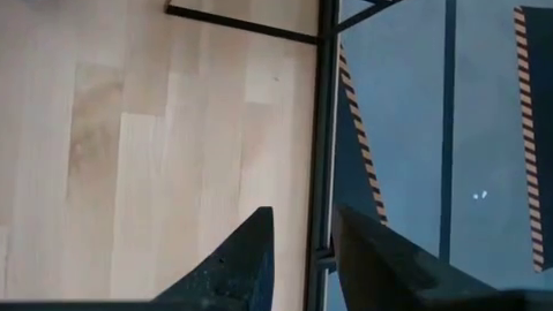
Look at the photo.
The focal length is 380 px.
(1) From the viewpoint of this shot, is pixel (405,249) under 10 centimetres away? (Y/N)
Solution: Y
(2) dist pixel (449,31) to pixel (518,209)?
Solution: Approximately 1.033 metres.
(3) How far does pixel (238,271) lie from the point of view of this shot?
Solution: Roughly 0.067 metres from the viewpoint.
